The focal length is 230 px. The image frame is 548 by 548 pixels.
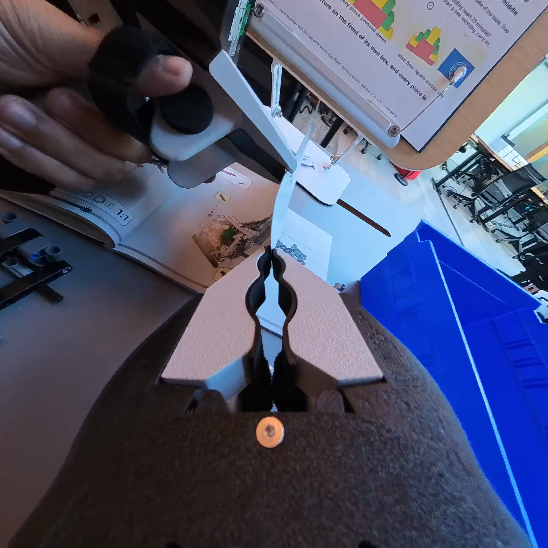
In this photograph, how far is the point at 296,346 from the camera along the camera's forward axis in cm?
7.3

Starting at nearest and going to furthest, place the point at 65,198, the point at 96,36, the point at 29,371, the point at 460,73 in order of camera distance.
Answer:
the point at 96,36
the point at 29,371
the point at 65,198
the point at 460,73

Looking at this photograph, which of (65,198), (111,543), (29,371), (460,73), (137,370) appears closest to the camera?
(111,543)

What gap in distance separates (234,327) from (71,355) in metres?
0.124

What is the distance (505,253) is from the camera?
367.6 centimetres

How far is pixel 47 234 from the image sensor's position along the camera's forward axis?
16.3 centimetres

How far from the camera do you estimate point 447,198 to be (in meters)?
3.977

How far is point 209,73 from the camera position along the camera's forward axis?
111 mm

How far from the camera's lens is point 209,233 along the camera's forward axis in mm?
225

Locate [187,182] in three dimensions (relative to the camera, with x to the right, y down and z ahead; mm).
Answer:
(-58, -62, 155)

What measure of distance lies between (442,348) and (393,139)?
23.2 centimetres

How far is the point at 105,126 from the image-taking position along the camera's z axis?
121mm

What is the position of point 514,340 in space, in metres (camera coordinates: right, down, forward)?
(0.303, 0.084, 0.290)

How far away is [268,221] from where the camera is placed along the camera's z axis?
229mm

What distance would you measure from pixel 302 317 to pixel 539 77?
6965 millimetres

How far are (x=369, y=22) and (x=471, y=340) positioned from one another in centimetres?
41.4

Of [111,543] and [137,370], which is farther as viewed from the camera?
[137,370]

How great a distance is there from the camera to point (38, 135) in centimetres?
11.3

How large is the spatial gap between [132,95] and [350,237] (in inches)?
12.38

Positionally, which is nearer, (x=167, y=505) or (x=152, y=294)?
(x=167, y=505)

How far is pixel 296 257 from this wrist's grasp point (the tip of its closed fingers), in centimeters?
12.3

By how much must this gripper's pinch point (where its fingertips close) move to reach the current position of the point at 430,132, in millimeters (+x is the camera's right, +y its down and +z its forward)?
(185, -151, 117)

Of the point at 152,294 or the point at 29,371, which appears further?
the point at 152,294

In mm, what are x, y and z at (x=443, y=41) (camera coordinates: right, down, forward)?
(181, -248, 246)

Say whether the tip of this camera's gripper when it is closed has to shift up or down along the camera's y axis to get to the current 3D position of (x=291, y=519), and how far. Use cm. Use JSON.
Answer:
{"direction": "down", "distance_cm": 5.7}

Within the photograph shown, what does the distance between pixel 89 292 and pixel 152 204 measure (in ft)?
0.288

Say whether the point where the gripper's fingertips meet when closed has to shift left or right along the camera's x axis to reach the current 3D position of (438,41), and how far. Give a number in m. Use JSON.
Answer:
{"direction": "right", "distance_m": 0.177}
